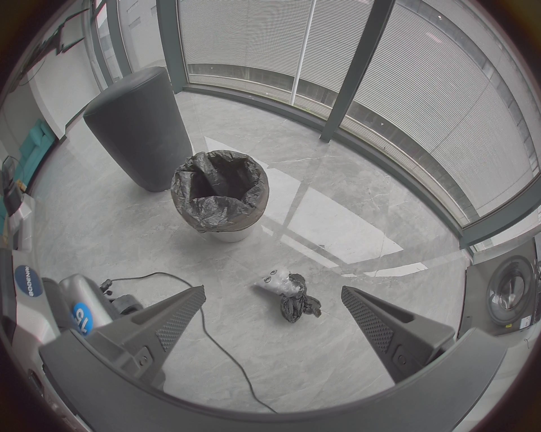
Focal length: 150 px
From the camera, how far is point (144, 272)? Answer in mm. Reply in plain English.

Relative to the camera, point (144, 272) sits at a depth of 436 millimetres.

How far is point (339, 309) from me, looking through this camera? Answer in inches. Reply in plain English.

From the lens, point (339, 309) is about 18.0 inches away.

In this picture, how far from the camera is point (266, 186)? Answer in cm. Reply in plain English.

The estimated depth of point (266, 186) from the camera is 35.3 centimetres.

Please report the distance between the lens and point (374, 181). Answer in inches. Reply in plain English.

In this image, the depth of point (374, 181) is roughly 29.0 inches.

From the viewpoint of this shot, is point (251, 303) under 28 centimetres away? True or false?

false

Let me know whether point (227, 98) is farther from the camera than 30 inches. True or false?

true

